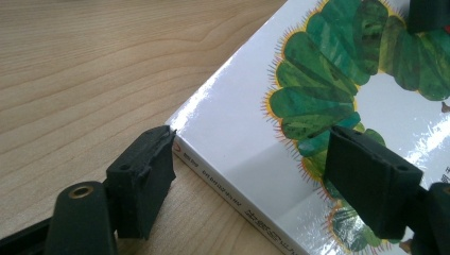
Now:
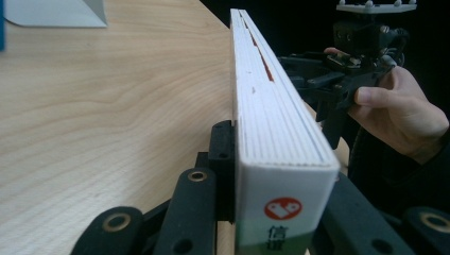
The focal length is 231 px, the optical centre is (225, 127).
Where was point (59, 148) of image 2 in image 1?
[154, 87]
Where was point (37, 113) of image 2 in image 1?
[130, 51]
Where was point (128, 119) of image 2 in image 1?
[218, 58]
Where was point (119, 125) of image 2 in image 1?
[209, 65]
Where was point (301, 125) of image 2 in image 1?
moved
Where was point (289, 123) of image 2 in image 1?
moved
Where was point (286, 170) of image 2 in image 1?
moved
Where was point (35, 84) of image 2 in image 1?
[125, 23]
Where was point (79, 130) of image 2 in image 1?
[170, 69]
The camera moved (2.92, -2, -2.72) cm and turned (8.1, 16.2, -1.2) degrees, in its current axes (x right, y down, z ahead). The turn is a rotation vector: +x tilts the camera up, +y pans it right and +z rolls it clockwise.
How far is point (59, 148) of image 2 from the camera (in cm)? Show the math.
Match in image 1: (154, 87)
Lens distortion: small
With the camera's turn undone = (154, 87) rotated by (-8.1, -16.2, 1.2) degrees = (76, 115)
Parallax in y = 115 - 148 = -33 px
Pixels from centre = 115 - 127 = -12 px
Depth = (focal length · move down - pixels from centre · move ahead) / parallax = (231 · (-2) - (-12) · (-2.72)) / (-33) = (-462 - 32.64) / (-33) = -494.64 / (-33) = 15.0 cm
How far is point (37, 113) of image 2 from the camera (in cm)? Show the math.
Match in image 1: (130, 51)
Lens distortion: small
With the camera's turn undone = (130, 51) rotated by (-8.1, -16.2, 1.2) degrees = (49, 73)
Parallax in y = 73 - 113 = -40 px
Pixels from centre = 73 - 127 = -54 px
Depth = (focal length · move down - pixels from centre · move ahead) / parallax = (231 · (-2) - (-54) · (-2.72)) / (-40) = (-462 - 146.88) / (-40) = -608.88 / (-40) = 15.2 cm
